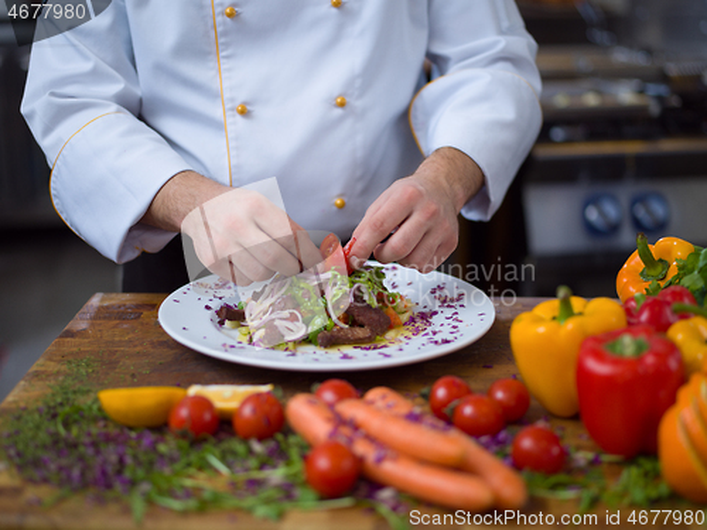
The cherry tomato at pixel (331, 468) is roughly 4 centimetres across.
At full length, the plated food at pixel (416, 344) measures close to 33 centimetres.
The longest measurement of the lemon wedge at pixel (140, 404) is around 7 centimetres.
Measured across, the lemon wedge at pixel (140, 404) comes to 3 centimetres.
The vector from the yellow bell pepper at pixel (559, 345) to the lemon wedge at pixel (140, 404) has a length of 33 centimetres.
Between the cherry tomato at pixel (331, 468) and the plated food at pixel (416, 344), the object deeper in the scene is the plated food.
